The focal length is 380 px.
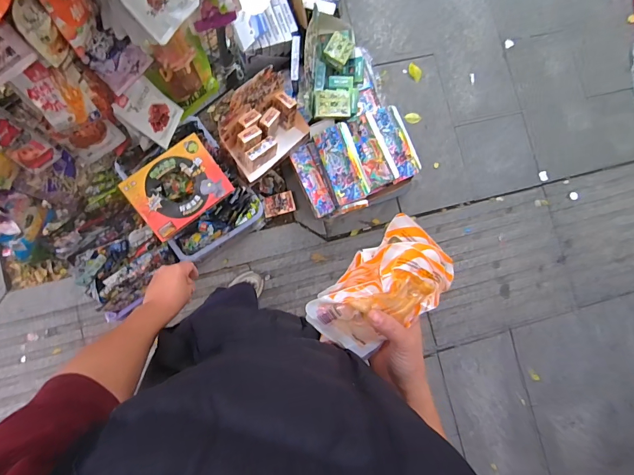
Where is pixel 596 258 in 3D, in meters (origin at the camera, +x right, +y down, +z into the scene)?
(1.163, 0.090, 1.686)

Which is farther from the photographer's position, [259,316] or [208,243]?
[208,243]

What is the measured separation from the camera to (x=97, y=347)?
38.0 centimetres

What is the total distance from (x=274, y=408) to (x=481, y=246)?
1504 mm

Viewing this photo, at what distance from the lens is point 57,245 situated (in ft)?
3.710

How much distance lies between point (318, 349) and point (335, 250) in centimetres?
108.2

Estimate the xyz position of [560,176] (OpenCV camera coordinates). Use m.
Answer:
(1.013, -0.257, 1.676)

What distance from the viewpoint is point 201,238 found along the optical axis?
113.6cm

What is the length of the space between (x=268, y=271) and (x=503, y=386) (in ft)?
3.393

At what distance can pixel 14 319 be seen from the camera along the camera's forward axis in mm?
1231

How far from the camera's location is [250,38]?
4.125 ft

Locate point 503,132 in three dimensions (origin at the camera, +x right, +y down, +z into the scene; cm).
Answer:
(75.5, -42.9, 162.1)

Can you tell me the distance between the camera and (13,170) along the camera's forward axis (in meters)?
0.811

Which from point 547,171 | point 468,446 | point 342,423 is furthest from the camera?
point 547,171

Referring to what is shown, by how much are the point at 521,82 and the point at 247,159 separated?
3.968 feet

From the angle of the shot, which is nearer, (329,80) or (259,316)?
(259,316)

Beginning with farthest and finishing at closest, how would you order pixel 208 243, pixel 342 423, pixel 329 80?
pixel 329 80, pixel 208 243, pixel 342 423

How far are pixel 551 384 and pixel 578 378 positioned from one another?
15.4 centimetres

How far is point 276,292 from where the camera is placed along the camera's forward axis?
139.7 centimetres

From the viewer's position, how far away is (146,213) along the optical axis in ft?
3.227

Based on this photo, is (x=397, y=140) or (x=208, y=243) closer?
(x=208, y=243)

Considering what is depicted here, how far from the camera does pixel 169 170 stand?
100.6 centimetres

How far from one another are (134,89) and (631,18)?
2147 mm
